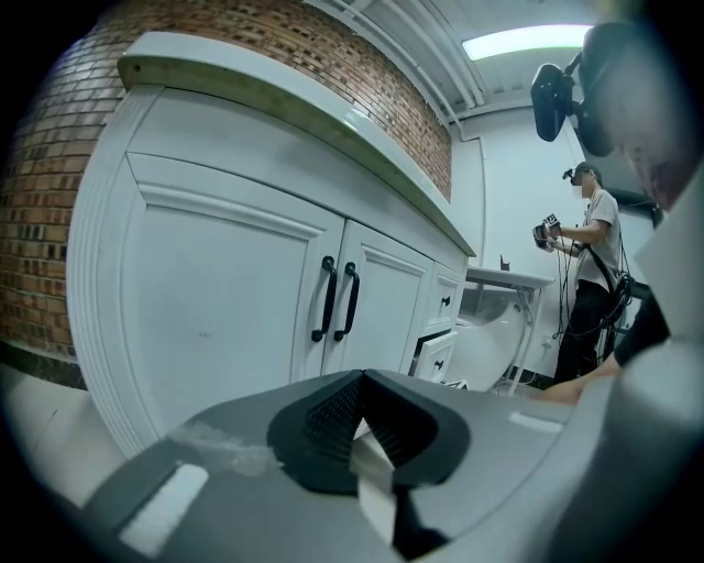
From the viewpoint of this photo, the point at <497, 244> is 1.21 m away.
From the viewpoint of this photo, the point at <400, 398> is 0.07 m away.
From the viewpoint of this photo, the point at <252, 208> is 0.16 m away.
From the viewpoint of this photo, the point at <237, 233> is 0.15 m away.
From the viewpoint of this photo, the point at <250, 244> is 0.16 m away.
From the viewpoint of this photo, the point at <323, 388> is 0.08 m away.
